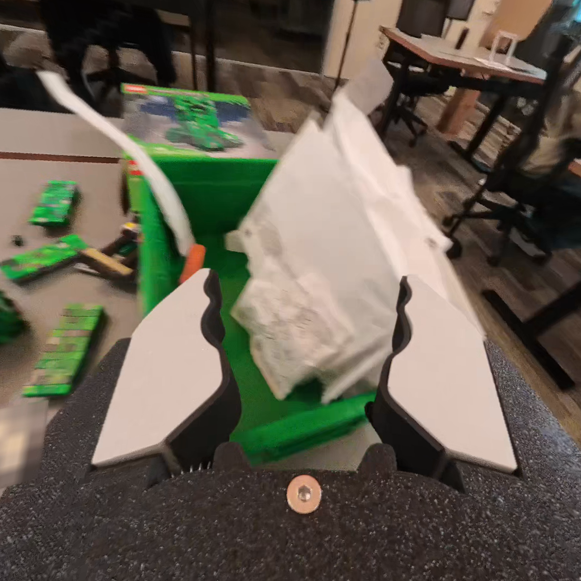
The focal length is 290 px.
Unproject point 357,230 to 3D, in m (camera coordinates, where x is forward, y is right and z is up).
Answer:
(0.216, 0.050, 0.045)

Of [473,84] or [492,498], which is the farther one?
[473,84]

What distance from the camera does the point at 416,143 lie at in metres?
2.733

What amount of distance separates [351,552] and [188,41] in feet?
14.169

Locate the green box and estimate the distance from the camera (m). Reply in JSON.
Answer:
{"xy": [200, 186], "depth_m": 0.347}

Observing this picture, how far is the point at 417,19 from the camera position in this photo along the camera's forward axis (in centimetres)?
240.3

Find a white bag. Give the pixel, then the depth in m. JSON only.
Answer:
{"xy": [332, 246], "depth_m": 0.240}

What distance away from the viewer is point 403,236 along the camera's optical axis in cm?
19.4

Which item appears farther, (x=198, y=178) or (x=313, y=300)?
(x=198, y=178)

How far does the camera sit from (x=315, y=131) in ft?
0.871

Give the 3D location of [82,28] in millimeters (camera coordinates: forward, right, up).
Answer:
(1321, -890, 1133)

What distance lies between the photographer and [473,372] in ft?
0.242

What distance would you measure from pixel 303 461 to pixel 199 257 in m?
0.250

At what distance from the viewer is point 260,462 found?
255mm

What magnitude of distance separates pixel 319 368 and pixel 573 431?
4.829ft

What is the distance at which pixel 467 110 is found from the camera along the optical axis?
2902mm

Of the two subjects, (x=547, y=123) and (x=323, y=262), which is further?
(x=547, y=123)

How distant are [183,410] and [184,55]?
411.0 cm

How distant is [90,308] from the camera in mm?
316
